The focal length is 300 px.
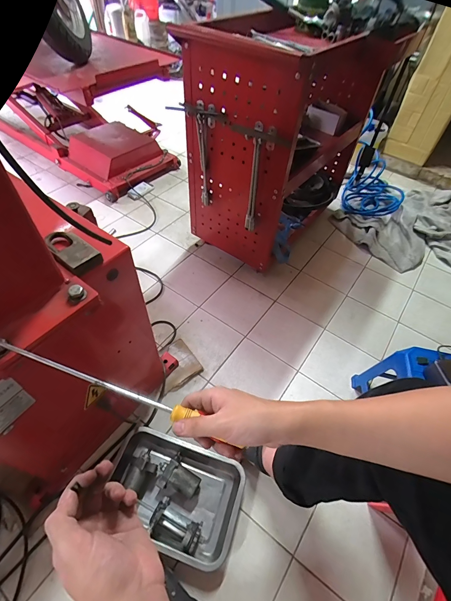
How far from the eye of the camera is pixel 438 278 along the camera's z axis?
1.313 m

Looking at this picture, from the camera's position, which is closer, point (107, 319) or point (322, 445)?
point (322, 445)

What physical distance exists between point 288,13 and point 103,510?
141.1 centimetres

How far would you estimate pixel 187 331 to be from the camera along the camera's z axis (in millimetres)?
1039

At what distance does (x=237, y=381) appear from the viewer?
3.079 ft

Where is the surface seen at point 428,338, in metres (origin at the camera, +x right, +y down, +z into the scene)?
(0.737, 0.139, 1.101)

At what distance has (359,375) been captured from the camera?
3.061ft

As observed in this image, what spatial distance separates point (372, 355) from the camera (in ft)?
3.380

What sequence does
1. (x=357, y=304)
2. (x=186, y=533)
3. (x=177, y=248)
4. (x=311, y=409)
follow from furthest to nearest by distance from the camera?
(x=177, y=248), (x=357, y=304), (x=186, y=533), (x=311, y=409)

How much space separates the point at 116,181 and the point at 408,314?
142.8 centimetres

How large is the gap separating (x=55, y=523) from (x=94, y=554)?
1.50 inches

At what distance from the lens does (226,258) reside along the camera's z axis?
4.141 feet

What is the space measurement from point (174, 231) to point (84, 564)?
126.7 centimetres

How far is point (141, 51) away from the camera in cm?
138.0

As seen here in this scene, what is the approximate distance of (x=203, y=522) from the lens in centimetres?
70.5

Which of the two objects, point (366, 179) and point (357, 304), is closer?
point (357, 304)

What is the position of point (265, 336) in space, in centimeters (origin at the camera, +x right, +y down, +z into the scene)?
(13.8, 12.5, 104.8)

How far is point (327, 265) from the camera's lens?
4.259ft

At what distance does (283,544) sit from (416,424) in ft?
1.931

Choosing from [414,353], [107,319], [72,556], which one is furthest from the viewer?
[107,319]

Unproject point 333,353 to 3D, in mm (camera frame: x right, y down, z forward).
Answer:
(365, 178, 1022)

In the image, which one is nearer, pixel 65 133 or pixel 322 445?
pixel 322 445

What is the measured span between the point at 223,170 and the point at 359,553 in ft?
3.512
